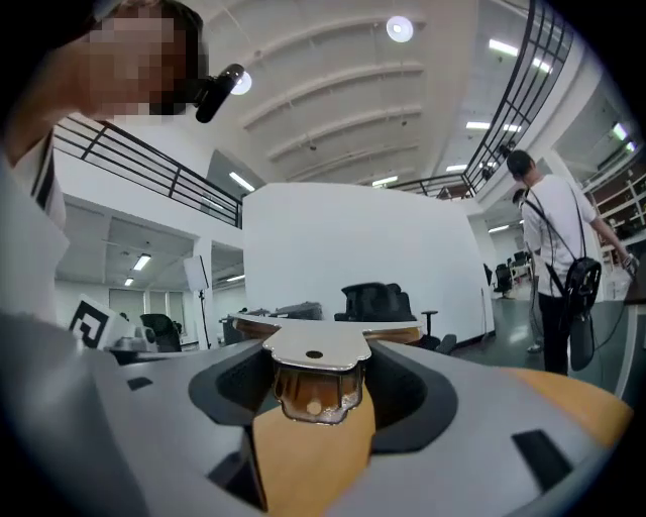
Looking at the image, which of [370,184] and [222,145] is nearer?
[222,145]

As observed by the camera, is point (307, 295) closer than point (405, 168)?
Yes

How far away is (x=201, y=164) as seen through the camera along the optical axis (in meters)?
2.461

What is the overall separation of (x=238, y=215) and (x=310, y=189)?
1939mm

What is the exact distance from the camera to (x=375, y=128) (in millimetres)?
3940

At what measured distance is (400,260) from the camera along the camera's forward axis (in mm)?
1953

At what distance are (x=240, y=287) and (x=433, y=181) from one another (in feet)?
23.473

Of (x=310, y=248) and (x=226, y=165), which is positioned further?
(x=226, y=165)

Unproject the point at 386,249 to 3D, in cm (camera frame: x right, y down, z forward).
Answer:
(91.7, -17.5, 203.0)

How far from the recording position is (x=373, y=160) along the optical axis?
510.6 centimetres

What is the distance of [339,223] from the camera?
232.0 centimetres

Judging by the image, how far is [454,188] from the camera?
10.705 ft

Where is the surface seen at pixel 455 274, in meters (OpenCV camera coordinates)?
(1.859, 0.161, 1.690)

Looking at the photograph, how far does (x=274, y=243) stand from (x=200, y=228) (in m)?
1.363

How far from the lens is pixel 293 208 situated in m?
2.685

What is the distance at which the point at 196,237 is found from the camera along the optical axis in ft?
7.237

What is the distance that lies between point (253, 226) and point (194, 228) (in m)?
1.158
